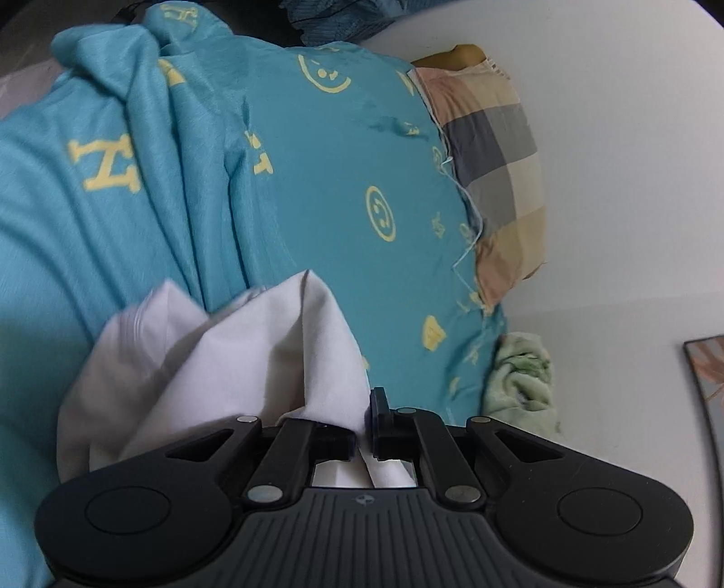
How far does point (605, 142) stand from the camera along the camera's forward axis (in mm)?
846

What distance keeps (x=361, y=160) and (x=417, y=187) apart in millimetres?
189

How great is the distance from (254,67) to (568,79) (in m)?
1.088

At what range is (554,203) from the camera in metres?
1.056

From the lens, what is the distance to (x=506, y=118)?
80.1 centimetres

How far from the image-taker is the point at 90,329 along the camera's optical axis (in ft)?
0.422

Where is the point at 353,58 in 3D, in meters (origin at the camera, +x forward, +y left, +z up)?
(0.438, 0.022, 0.423)

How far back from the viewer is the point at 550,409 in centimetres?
70.9

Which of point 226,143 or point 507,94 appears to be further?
point 507,94

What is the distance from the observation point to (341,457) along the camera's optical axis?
10.3 centimetres

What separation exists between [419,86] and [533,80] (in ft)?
1.679

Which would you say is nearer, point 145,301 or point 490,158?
point 145,301

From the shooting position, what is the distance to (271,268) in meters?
0.249

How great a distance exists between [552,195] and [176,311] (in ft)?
4.106

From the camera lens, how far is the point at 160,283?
0.555 ft

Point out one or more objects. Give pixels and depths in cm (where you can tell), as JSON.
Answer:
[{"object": "white wall", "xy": [634, 181], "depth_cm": 87.4}, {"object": "green towel", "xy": [525, 385], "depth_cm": 85.7}, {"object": "teal bedsheet", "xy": [326, 190], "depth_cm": 33.6}, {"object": "white garment", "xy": [217, 362]}, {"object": "plaid pillow", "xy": [493, 163], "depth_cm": 83.2}]

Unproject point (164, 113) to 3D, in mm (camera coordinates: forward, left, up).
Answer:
(161, 130, 131)

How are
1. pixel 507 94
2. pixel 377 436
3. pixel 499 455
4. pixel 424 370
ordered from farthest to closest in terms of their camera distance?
pixel 507 94
pixel 424 370
pixel 377 436
pixel 499 455
